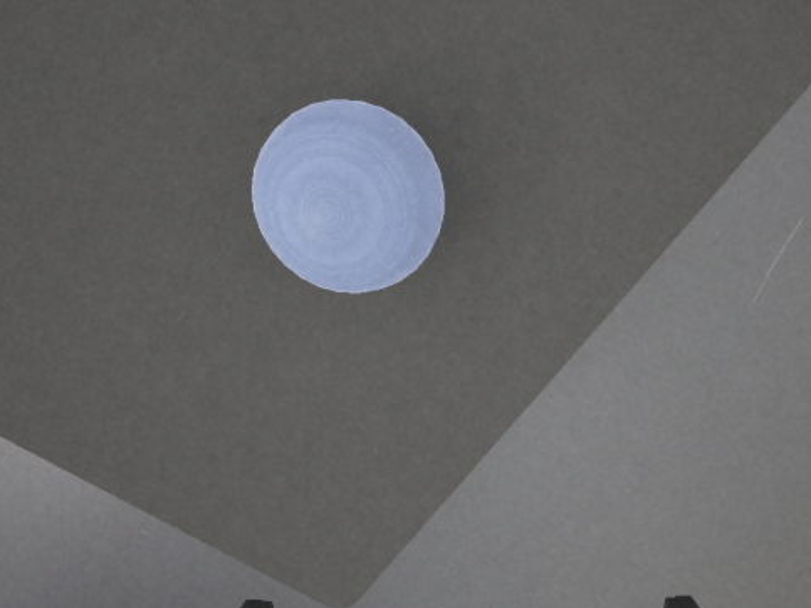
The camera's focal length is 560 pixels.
Is moving up or moving down in the wrist cam view what aims the gripper at the ball?
Up
In the direction the gripper is pointing, how far off is point (113, 408), in mm?
126 mm
How far is the ball displaced sideways from the gripper fingers, in mm?
Left by 31 mm
Please say whether point (113, 408) lies to the right of the robot's hand. (yes/no)
No
fingertips to the ball, forward component along the gripper's axis only, in mm?
68 mm
